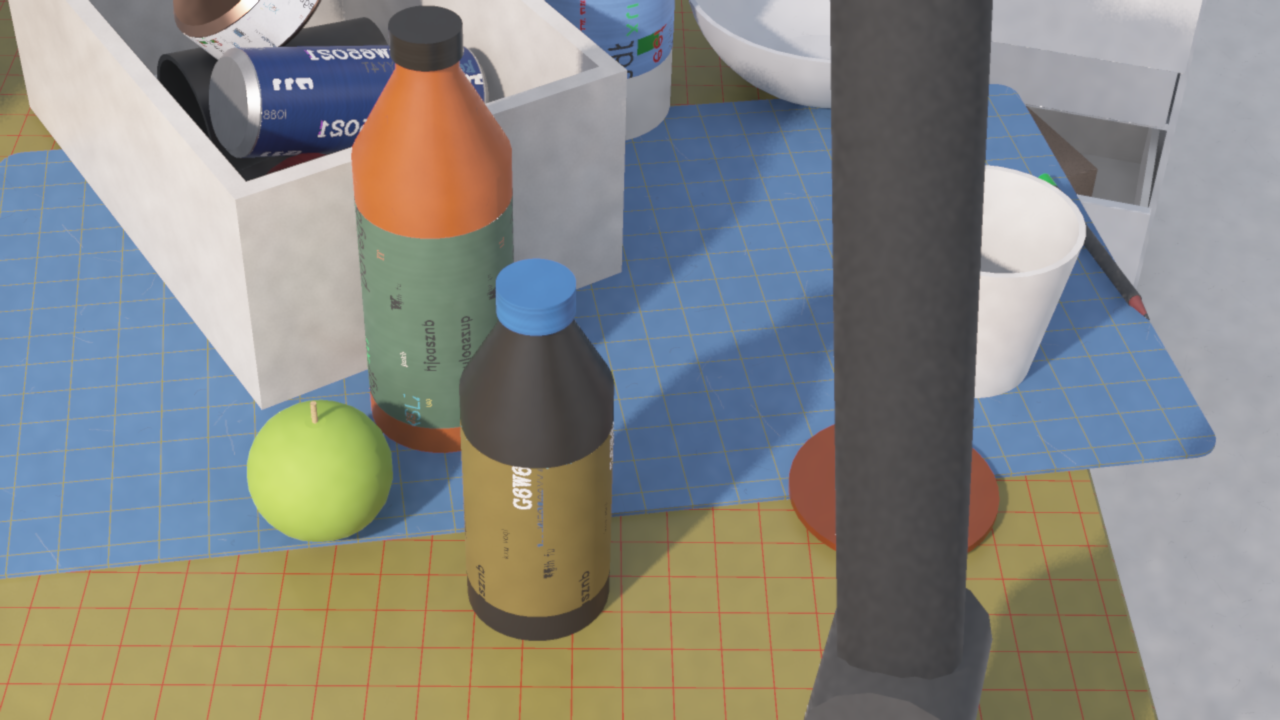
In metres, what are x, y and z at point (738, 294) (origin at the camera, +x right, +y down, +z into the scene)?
(0.050, -0.033, 0.997)

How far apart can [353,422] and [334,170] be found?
11.4 cm

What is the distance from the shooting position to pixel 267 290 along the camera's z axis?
88.2 cm

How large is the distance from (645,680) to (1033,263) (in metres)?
0.295

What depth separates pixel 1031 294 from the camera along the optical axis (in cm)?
89.0

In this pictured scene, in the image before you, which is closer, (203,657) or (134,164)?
(203,657)

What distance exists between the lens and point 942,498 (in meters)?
0.597

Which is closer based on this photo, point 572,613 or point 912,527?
point 912,527

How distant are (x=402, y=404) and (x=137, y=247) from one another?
211 mm

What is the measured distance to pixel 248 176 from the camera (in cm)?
105.8

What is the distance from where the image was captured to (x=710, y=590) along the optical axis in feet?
2.770

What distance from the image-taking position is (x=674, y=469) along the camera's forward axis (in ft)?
2.944

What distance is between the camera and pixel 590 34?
3.447 ft

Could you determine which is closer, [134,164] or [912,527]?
[912,527]

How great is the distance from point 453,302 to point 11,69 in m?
0.434

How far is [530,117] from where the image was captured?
0.913 meters

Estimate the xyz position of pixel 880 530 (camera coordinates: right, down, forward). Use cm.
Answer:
(7.3, 5.2, 60.4)
